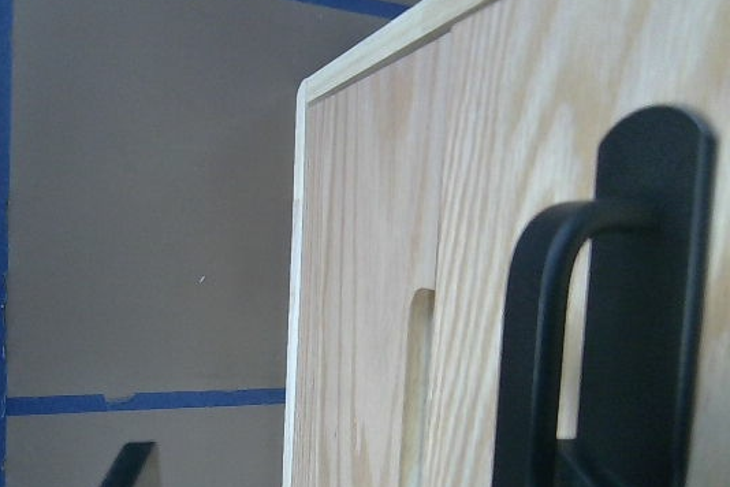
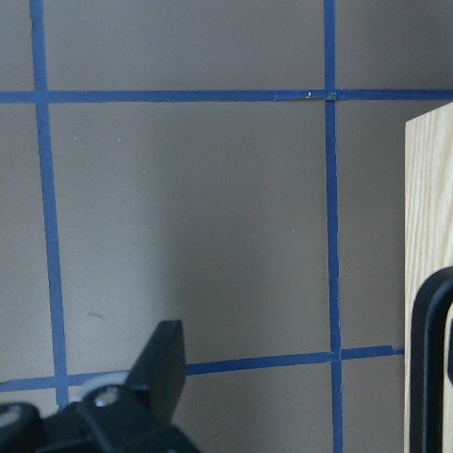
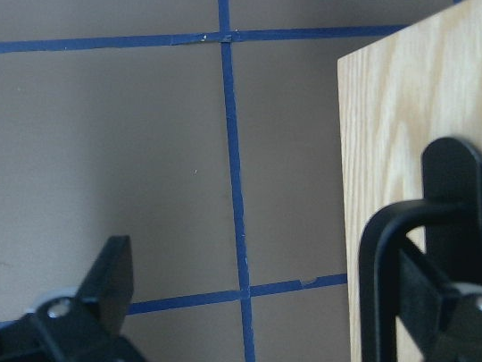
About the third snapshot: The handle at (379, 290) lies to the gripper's right.
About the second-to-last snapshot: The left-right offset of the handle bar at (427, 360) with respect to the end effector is 0.036 metres right.
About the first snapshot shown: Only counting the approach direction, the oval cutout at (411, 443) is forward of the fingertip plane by 0.081 metres.
